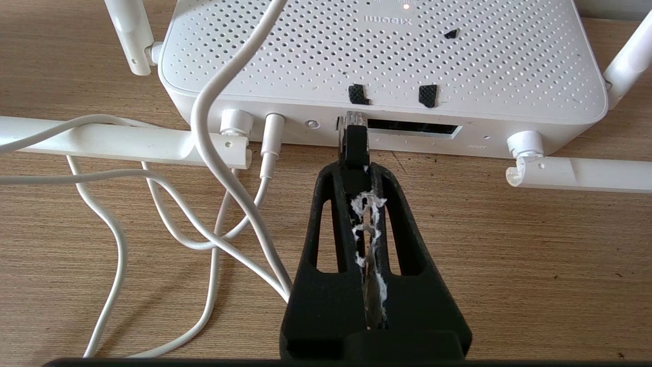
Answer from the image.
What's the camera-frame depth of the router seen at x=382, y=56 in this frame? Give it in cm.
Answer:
Approximately 14.3 cm.
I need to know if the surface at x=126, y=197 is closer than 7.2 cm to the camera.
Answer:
No
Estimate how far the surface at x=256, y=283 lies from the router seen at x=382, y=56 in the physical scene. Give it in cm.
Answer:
Somewhere around 11.1 cm.
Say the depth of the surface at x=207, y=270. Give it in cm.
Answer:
That's 14.0 cm.
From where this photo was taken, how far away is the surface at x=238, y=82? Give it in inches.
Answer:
Looks like 5.4 in.
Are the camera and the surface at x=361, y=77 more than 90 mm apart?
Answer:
Yes
